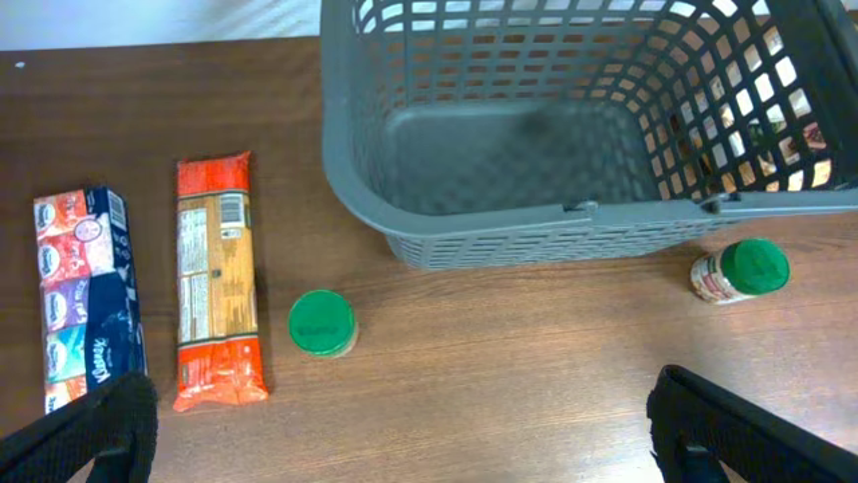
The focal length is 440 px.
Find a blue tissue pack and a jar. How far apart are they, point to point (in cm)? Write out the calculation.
Blue tissue pack: pixel (81, 290), depth ≈ 46.4 cm
Jar: pixel (322, 324), depth ≈ 44.1 cm
Difference in the image plane ≈ 26.9 cm
Depth difference = 46.4 - 44.1 = 2.3 cm
Straight-line distance = √(difference in the image plane² + depth difference²) = √(26.9² + 2.3²) = 27.0 cm
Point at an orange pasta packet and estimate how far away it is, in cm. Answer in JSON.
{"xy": [219, 274], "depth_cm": 50.5}
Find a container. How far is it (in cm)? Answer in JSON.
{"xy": [577, 220], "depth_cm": 28.1}
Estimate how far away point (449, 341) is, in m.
0.53
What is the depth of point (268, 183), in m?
0.58
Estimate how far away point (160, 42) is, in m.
0.63
